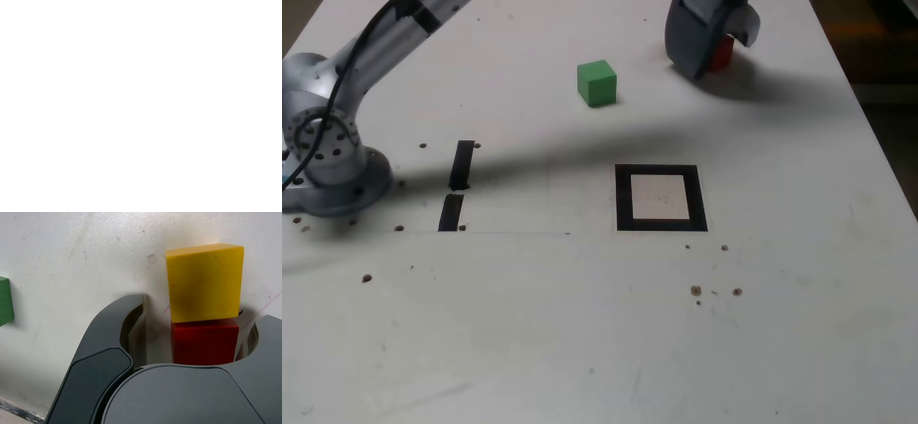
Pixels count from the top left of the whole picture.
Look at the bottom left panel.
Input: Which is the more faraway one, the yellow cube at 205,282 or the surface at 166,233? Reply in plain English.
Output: Of the yellow cube at 205,282 and the surface at 166,233, the more remote from the camera is the surface at 166,233.
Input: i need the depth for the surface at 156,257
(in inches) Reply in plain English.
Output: The range from the camera to the surface at 156,257 is 4.8 in.
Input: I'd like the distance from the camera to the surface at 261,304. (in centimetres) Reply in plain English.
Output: The surface at 261,304 lies at roughly 12.3 cm from the camera.
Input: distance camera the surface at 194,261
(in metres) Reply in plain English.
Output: The distance between the lens and the surface at 194,261 is 0.089 m.
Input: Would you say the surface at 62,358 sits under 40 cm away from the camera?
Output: Yes.
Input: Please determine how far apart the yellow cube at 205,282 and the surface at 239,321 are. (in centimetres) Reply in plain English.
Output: The yellow cube at 205,282 and the surface at 239,321 are 6.0 cm apart.
